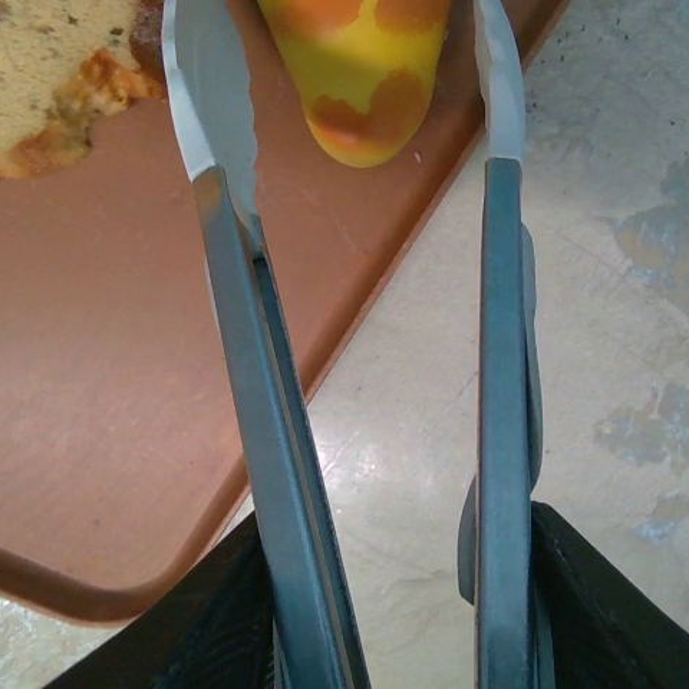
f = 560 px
Operator: If the wrist camera rolled 180 degrees about its lens axis, on which side of the yellow-orange roll near (353, 65) would the toast slice near (20, 65) appear, left or right?
Robot: right
Operator: In the image, which direction should the yellow-orange roll near (353, 65) be nudged to increase its distance from the toast slice near (20, 65), right or left?
Robot: right
